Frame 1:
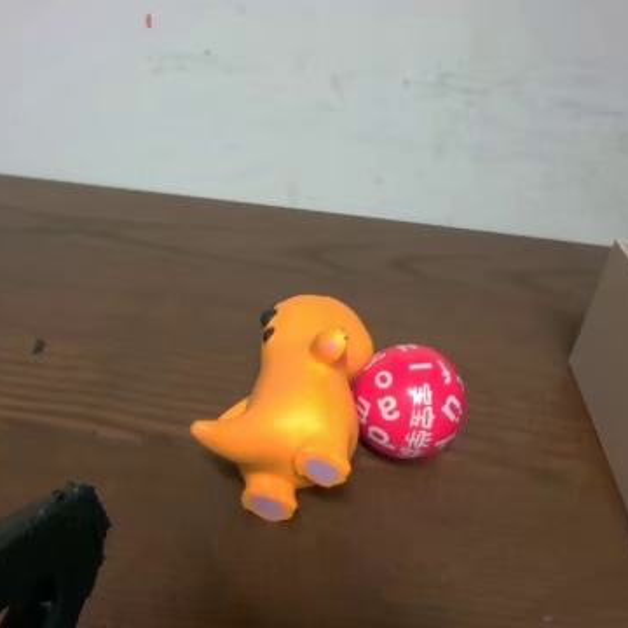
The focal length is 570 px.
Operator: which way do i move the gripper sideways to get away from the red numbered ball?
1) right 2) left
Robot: 2
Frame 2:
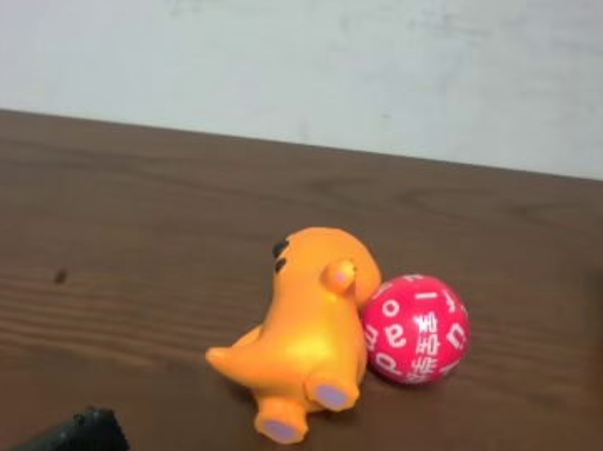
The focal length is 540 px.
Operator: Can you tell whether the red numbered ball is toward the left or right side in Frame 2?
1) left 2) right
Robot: 2
